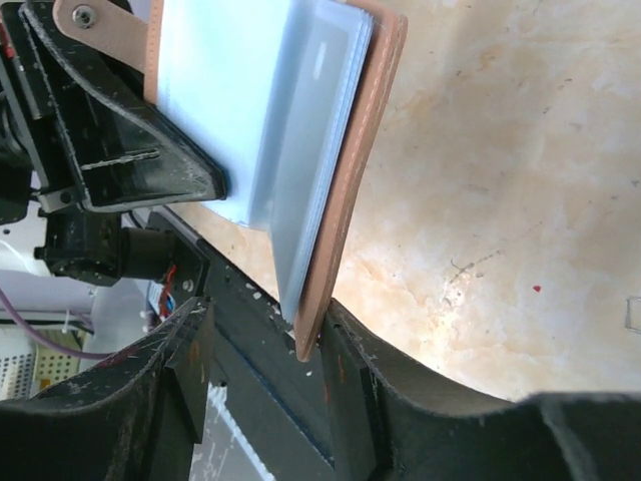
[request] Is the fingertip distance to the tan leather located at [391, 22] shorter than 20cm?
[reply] Yes
